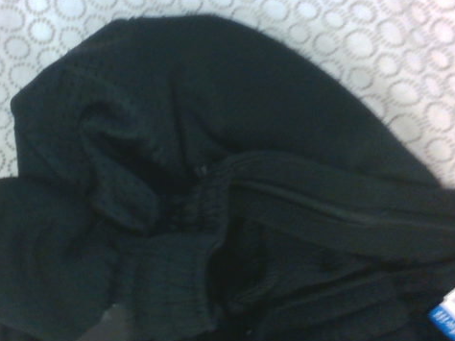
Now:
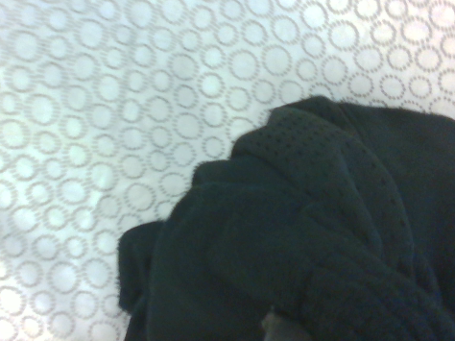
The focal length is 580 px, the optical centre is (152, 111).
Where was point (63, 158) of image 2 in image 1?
out of view
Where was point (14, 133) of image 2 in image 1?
out of view
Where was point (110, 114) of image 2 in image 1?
out of view
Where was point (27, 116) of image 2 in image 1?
out of view
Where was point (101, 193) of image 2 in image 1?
out of view
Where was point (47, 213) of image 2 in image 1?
out of view
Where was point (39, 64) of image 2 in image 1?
out of view
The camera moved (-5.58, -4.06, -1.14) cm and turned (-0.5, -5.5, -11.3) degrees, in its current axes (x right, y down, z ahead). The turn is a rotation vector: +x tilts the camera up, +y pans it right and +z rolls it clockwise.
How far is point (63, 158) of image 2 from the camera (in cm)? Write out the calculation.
In image 1: out of view, so can't triangulate
Depth ~ 34.0 cm
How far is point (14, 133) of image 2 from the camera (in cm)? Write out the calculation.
In image 1: out of view, so can't triangulate
Depth ~ 34.2 cm
